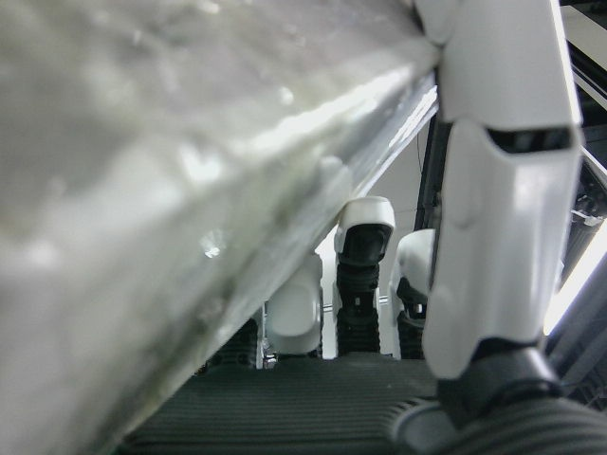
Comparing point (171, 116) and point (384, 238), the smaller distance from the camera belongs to point (171, 116).
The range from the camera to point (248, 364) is six inches.
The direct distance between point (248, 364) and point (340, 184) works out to three inches.
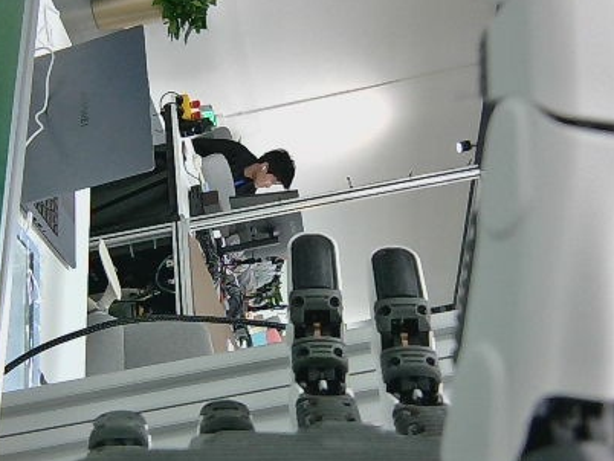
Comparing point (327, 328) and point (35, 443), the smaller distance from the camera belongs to point (327, 328).
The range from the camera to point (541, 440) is three inches.
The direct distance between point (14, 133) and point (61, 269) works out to thirty-six inches.
